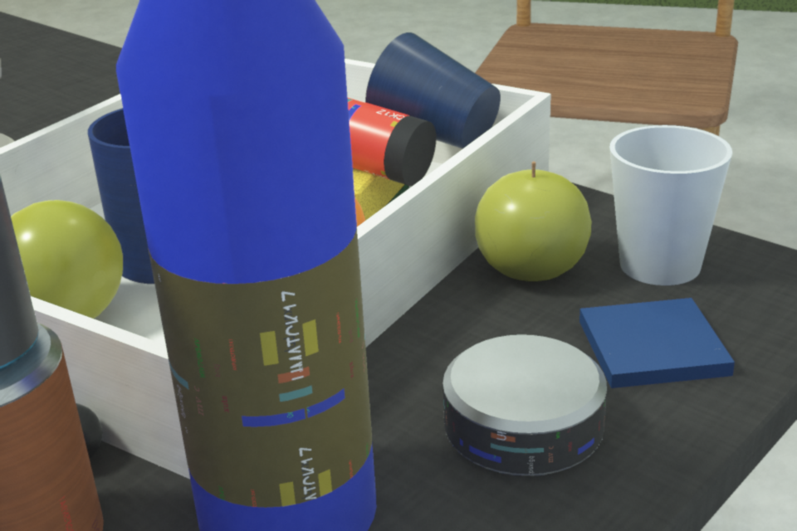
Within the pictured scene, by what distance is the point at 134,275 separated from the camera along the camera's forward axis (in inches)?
28.62

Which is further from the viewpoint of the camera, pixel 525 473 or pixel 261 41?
pixel 525 473

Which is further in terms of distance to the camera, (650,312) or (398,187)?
(398,187)

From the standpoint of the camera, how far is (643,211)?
2.210 feet

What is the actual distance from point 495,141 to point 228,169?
0.371 m

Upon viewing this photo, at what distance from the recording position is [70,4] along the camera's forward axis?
4.101 m

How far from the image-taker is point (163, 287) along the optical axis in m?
0.440

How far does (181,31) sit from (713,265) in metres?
0.451

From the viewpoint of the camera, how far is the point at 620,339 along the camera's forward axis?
0.632m

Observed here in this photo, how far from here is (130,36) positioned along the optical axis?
1.316 ft

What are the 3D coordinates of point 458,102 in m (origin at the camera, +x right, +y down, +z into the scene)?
(0.042, -0.114, 0.755)

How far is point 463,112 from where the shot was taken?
0.753 metres

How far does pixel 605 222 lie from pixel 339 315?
0.378 meters

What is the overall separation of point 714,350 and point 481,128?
252 millimetres

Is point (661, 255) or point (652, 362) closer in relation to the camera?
point (652, 362)

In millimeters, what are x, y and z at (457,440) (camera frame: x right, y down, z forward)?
(30, 91, 556)

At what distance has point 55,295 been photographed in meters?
0.638
